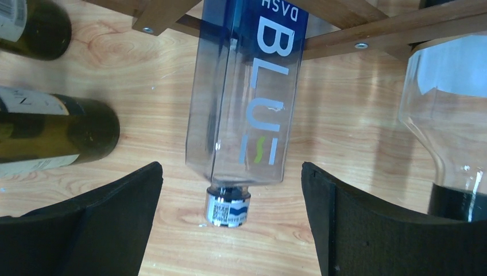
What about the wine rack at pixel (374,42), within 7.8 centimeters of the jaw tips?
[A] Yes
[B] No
B
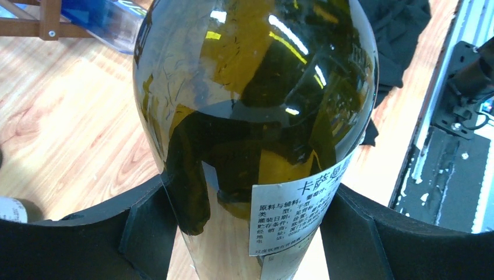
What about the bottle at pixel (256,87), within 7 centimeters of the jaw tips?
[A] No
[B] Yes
A
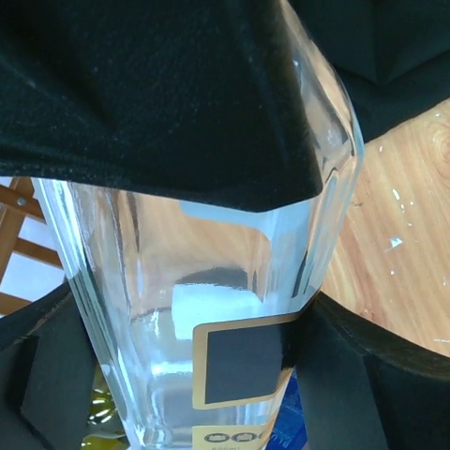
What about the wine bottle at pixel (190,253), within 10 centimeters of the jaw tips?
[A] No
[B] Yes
B
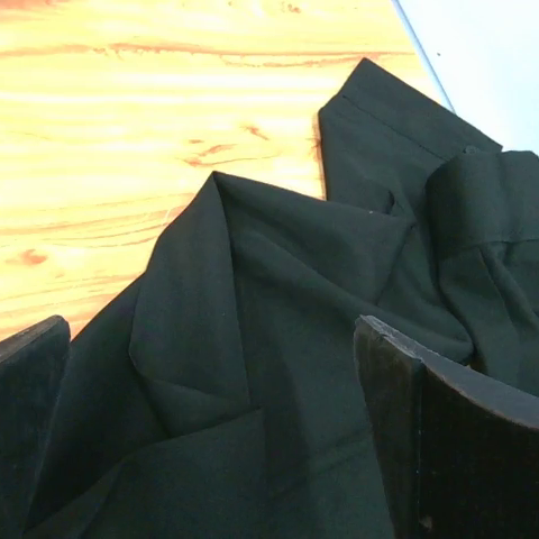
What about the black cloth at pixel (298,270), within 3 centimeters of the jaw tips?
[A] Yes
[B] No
B
